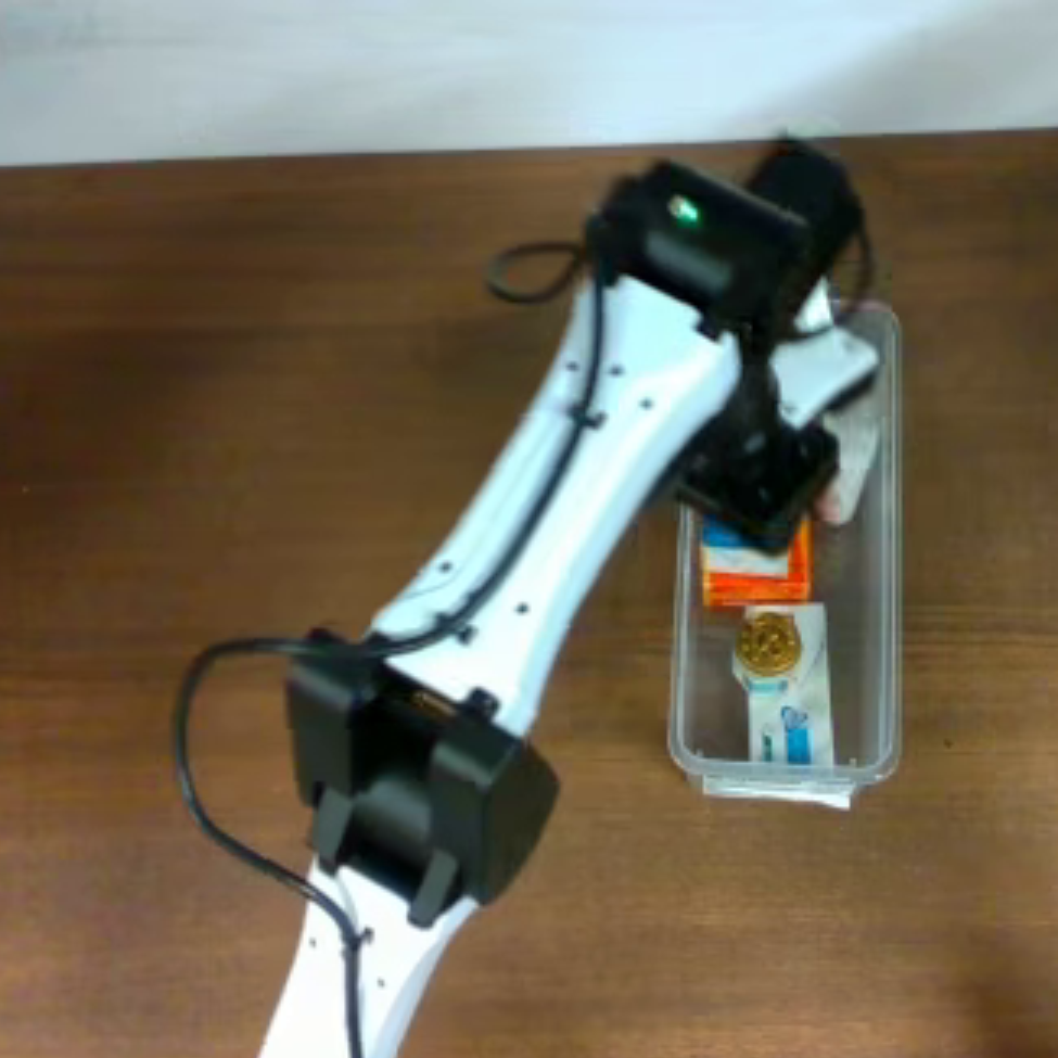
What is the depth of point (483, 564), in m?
0.555
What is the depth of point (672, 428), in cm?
58.5
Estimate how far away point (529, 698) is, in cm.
55.3
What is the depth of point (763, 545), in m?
0.754
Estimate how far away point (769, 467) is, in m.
0.746
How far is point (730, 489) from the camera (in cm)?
74.6
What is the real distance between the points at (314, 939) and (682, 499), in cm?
28.4
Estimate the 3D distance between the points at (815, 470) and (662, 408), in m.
0.188
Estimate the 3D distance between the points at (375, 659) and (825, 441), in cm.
29.5
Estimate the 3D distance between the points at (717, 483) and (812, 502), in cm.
5.4
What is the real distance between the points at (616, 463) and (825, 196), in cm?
18.9
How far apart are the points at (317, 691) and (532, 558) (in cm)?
9.3
